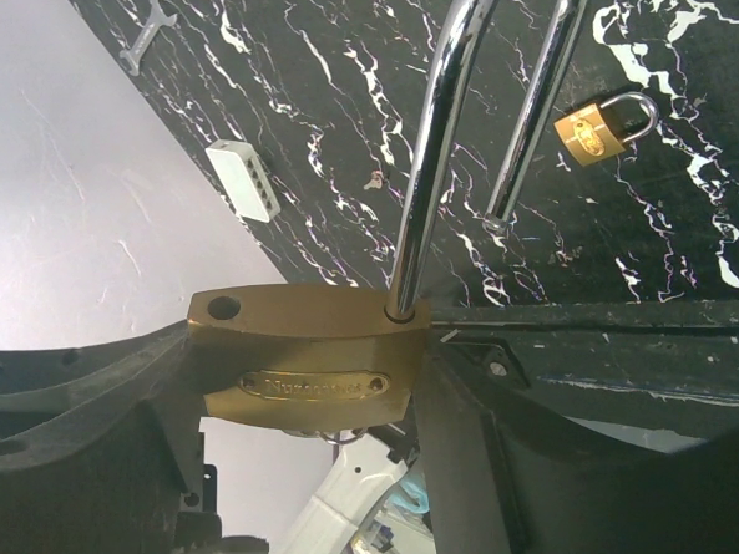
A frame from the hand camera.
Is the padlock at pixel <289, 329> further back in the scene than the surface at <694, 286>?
no
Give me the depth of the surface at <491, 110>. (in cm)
39.7 centimeters
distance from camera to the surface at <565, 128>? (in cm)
36.2 centimeters
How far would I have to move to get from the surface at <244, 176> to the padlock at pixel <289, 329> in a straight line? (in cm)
54.4 centimeters
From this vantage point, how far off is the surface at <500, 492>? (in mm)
77 millimeters
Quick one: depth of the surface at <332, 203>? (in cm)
60.1 centimeters
